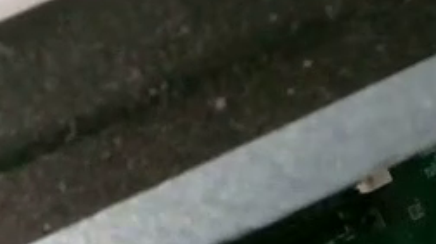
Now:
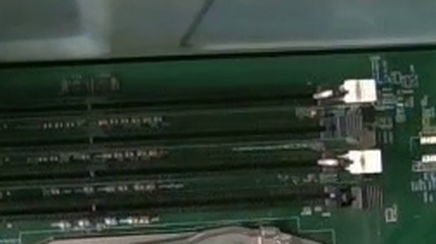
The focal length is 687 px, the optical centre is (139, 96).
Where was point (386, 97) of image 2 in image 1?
hidden
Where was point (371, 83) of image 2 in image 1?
hidden
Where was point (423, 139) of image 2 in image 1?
hidden
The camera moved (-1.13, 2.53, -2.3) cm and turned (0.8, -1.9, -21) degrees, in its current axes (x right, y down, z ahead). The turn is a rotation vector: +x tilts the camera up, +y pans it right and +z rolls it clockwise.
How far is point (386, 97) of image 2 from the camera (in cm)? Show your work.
In image 1: hidden, so can't triangulate
Depth ≈ 21.7 cm
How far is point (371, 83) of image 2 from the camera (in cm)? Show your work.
In image 1: hidden, so can't triangulate
Depth ≈ 19.8 cm
